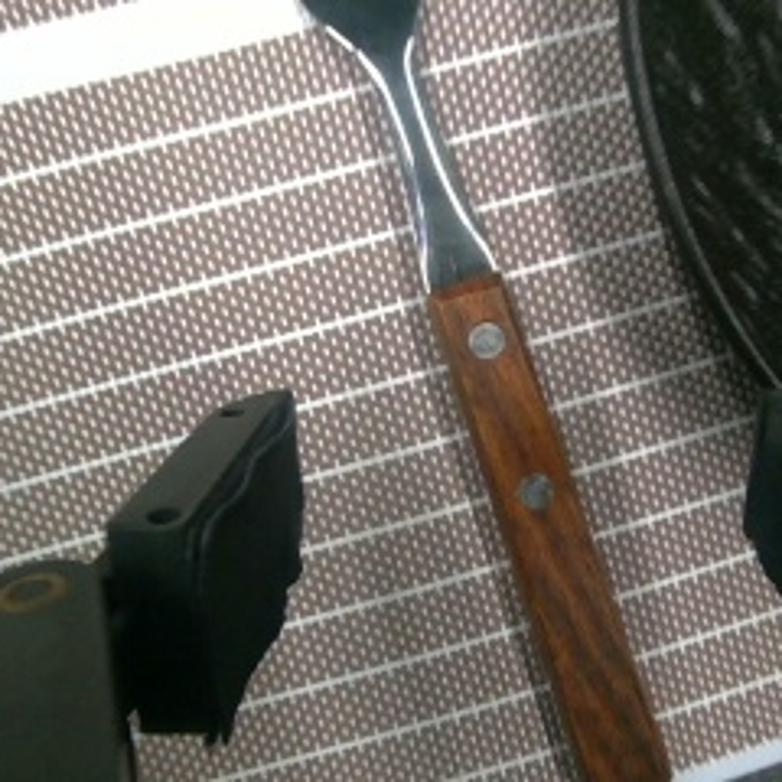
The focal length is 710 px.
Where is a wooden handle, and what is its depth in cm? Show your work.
Pixel: (562, 575)
Edge pixels: (510, 548), (584, 524)
Apparent span = √((584 − 510)² + (548 − 524)²) = 78 px
True span ≈ 1.4 cm
Depth = focal length × true span ÷ apparent span = 710 × 1.4 ÷ 78 = 12.7 cm
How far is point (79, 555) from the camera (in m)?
0.13
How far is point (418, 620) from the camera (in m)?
0.14
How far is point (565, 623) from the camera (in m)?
0.13
